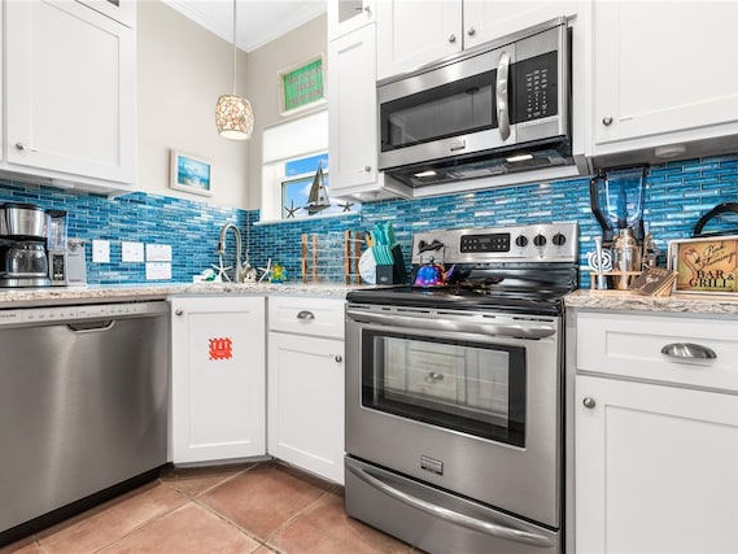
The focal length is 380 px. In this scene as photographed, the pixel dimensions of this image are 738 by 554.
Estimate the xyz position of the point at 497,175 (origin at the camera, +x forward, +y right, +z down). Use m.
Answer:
(1.85, 0.62, -0.49)

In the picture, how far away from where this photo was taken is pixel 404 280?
2.04 m

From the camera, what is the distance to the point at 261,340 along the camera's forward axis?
1.90 m

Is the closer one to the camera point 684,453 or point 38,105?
point 684,453

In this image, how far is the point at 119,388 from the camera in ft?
5.43

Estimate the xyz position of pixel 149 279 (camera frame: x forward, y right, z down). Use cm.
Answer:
(242, -143, 2)

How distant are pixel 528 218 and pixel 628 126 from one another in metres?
0.55

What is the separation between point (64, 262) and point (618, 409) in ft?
7.92

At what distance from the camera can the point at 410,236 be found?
84.5 inches

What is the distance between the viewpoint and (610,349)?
112cm

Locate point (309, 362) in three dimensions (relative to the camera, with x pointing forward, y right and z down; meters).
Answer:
(1.76, -0.28, 0.40)

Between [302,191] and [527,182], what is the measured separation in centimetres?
171

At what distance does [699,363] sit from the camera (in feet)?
3.30

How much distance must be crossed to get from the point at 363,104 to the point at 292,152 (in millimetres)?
1159

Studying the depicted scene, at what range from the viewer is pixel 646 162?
1.51 metres

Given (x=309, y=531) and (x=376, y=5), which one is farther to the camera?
(x=376, y=5)

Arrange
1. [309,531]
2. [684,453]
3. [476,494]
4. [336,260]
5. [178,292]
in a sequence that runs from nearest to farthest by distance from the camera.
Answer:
[684,453] < [476,494] < [309,531] < [178,292] < [336,260]

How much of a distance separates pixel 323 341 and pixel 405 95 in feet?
3.92

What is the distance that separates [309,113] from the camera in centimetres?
270

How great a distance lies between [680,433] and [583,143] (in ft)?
3.23

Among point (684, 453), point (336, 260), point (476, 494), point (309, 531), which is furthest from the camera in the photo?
point (336, 260)

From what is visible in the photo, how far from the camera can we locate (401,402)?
1460mm
